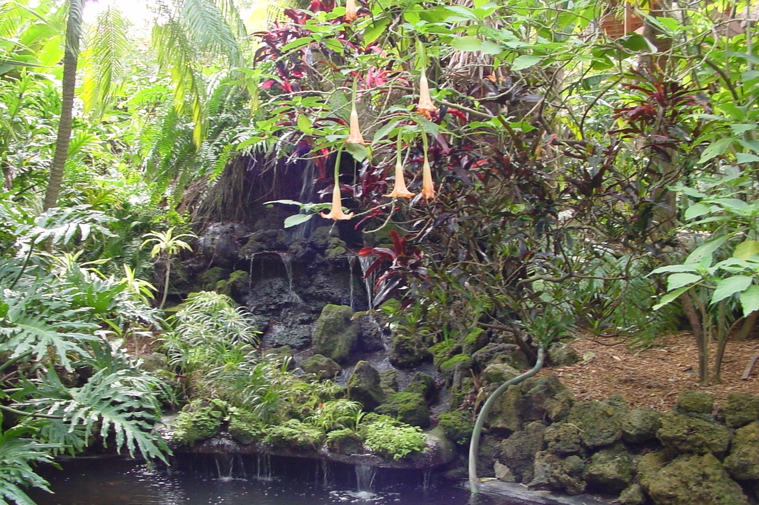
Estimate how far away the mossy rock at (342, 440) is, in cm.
595.3
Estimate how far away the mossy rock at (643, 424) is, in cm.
477.3
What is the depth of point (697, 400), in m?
4.54
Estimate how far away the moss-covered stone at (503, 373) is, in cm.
582.4
